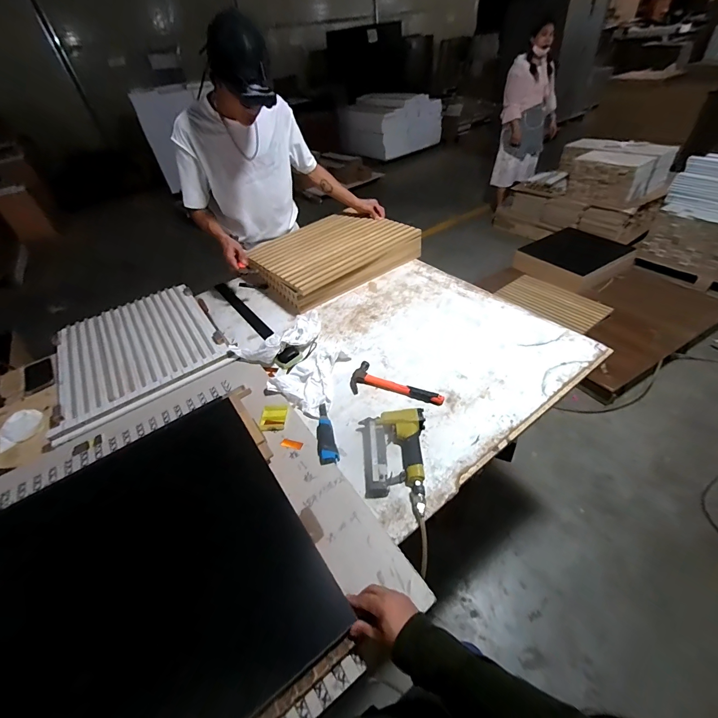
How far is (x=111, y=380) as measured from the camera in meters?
1.049

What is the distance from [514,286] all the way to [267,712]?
228.6 centimetres

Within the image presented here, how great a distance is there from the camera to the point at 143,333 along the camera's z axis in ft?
4.060

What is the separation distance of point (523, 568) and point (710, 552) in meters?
0.713

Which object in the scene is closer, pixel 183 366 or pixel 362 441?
pixel 362 441

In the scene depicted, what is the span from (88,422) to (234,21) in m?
1.153

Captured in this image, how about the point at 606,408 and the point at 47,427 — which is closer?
the point at 47,427

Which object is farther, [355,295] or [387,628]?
[355,295]

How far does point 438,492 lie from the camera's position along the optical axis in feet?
2.324

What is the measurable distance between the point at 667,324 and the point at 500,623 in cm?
187.2

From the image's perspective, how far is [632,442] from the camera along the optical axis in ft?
5.374

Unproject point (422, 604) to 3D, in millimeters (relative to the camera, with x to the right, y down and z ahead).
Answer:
(102, 393, 555)

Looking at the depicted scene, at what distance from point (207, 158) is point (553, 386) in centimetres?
135.8

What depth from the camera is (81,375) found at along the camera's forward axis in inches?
43.08

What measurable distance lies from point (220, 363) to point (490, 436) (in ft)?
2.514

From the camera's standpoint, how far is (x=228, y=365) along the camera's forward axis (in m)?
1.009

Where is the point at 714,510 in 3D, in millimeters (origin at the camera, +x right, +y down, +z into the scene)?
(1417, 605, 1382)

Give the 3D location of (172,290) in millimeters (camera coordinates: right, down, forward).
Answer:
(-778, -287, 1442)

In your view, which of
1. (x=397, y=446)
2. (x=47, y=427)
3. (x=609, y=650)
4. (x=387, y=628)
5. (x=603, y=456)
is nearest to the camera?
(x=387, y=628)

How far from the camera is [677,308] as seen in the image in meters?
2.062

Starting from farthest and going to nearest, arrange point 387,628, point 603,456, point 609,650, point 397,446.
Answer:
point 603,456 → point 609,650 → point 397,446 → point 387,628

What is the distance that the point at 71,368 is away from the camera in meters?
1.136

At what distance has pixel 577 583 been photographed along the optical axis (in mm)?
1226
